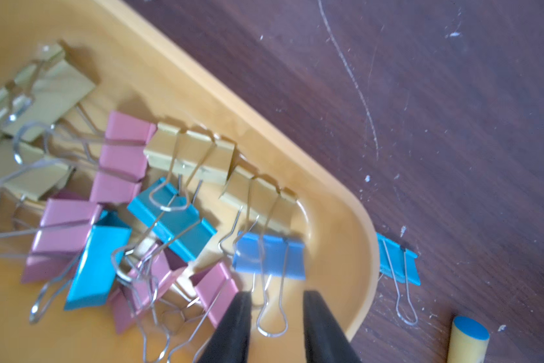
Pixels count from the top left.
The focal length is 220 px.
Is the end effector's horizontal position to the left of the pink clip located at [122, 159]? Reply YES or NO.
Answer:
NO
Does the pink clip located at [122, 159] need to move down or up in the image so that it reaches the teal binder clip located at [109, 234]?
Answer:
Down
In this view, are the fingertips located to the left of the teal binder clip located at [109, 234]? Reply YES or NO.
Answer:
NO
